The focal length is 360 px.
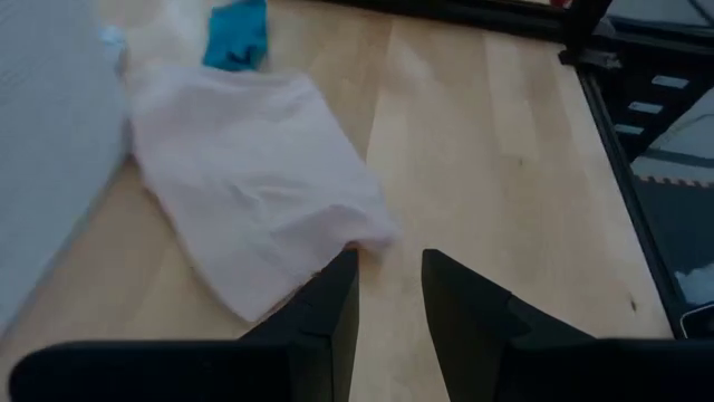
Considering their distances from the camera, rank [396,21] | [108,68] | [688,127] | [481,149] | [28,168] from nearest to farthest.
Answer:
[28,168] → [108,68] → [481,149] → [396,21] → [688,127]

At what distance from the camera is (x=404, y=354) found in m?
0.23

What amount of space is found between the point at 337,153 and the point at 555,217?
0.20 meters

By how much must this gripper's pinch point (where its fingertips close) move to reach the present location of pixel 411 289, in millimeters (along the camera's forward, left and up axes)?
(154, -27, -43)

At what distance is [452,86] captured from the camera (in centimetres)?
42.2

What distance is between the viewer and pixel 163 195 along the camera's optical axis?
28.4cm

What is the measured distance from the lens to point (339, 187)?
0.31 meters

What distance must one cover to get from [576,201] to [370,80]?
247mm

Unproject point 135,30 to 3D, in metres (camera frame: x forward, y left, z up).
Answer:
(0.428, 0.269, 0.209)

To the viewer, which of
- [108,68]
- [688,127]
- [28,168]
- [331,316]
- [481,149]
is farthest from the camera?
[688,127]

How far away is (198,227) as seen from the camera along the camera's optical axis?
27.4 centimetres

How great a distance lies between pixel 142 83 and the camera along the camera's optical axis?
323mm

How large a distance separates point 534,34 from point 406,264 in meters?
0.43

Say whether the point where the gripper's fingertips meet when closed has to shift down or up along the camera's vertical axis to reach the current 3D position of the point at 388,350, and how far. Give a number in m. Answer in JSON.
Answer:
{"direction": "down", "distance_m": 0.076}

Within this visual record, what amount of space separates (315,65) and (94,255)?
0.29 m

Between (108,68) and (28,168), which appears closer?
(28,168)

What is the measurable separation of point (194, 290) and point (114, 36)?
34.4 centimetres

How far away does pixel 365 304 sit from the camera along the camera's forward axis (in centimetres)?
25.3

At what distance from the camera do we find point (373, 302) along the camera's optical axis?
255mm

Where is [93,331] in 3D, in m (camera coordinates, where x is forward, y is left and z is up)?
(0.225, 0.168, -0.080)

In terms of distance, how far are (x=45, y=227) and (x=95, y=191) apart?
0.05 m

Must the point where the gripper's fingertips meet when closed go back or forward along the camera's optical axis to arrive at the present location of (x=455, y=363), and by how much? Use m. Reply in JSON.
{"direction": "back", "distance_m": 0.030}

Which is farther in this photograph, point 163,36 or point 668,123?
point 668,123

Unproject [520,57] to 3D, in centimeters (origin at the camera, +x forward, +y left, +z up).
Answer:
(47.7, -21.4, 19.6)

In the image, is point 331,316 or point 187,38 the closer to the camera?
point 331,316

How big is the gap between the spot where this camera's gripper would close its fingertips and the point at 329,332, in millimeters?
52

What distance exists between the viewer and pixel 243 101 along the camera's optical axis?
35.3 cm
